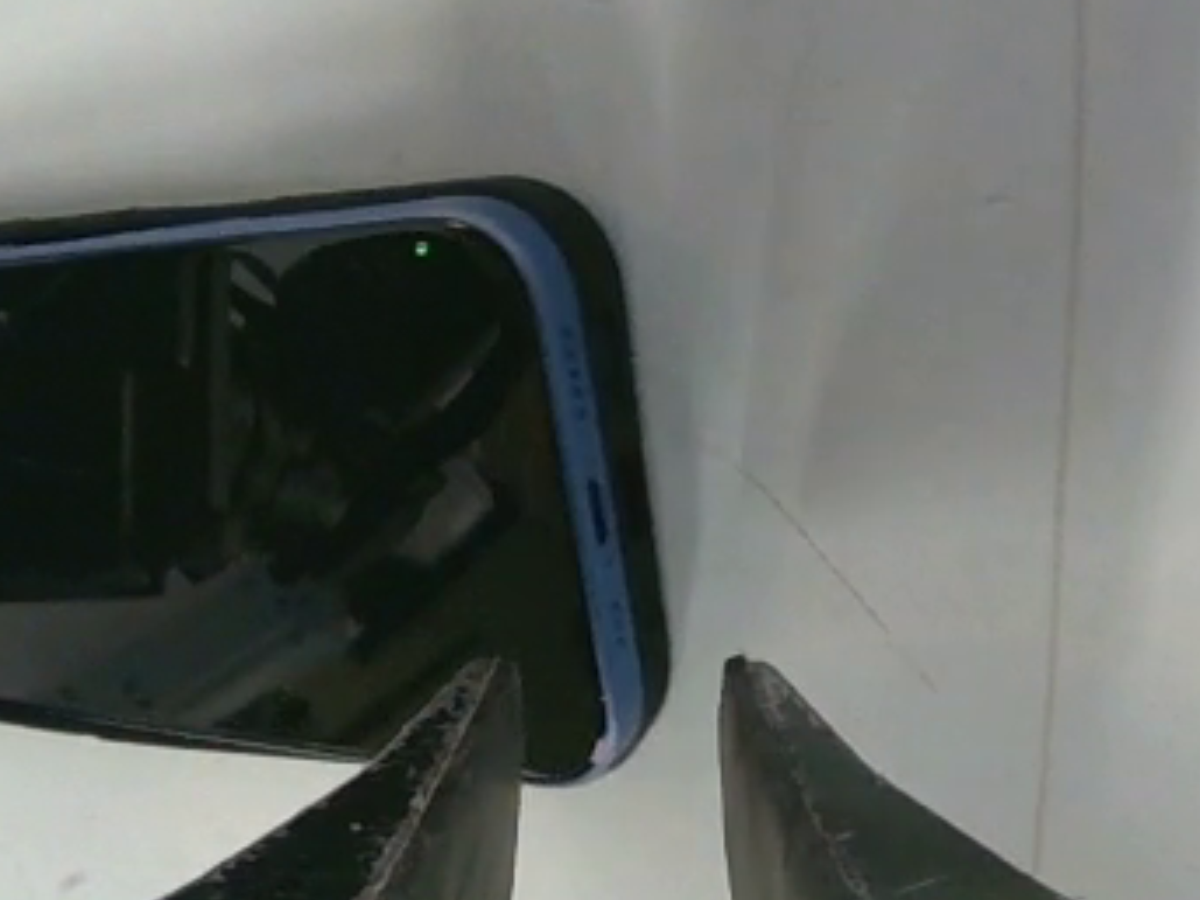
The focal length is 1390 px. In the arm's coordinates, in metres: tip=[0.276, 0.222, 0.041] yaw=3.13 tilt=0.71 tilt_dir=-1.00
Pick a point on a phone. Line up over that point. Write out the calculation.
Phone: pixel (148, 474)
Spot straight below the gripper: (708, 591)
Gap right in the image ≈ -0.078 m
Gap up in the image ≈ 0.010 m
Image right, in the arm's axes = (cos(yaw), sin(yaw)) = (cos(3.13), sin(3.13)) = (-1.000, 0.012)
Image up, in the arm's axes = (-sin(yaw), cos(yaw)) = (-0.012, -1.000)
Move = gap right * image right + gap up * image up = -0.078 * (-1.000, 0.012) + 0.010 * (-0.012, -1.000) = (0.078, -0.011) m
Target = tip + move = (0.276, 0.222) + (0.078, -0.011) = (0.354, 0.211) m
Length of the move = sqrt(0.078^2 + (-0.011)^2) = 0.079 m
Lined up before moving (within 0.02 m)? 0.079 >= 0.02, so no
